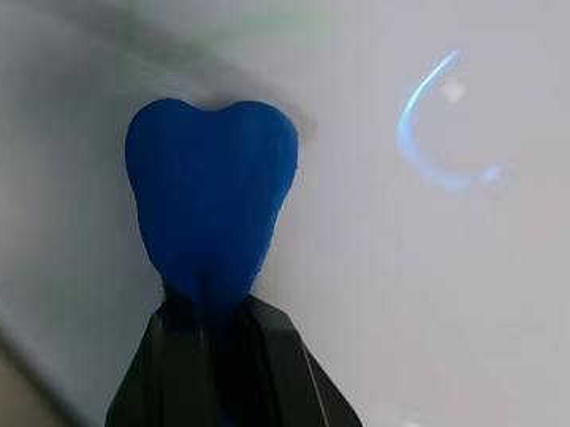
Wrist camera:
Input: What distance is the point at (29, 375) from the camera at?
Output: The depth is 18.5 centimetres.
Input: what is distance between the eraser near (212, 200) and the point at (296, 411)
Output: That's roughly 4.7 centimetres.
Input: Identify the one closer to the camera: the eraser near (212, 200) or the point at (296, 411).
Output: Going with the point at (296, 411).
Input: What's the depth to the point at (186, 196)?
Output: About 12.0 centimetres.
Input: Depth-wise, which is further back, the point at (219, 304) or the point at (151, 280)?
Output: The point at (151, 280), I'd say.
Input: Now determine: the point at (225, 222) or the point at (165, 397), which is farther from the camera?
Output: That would be the point at (225, 222).
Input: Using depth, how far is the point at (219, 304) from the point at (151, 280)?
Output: Around 5.2 centimetres, point to point.
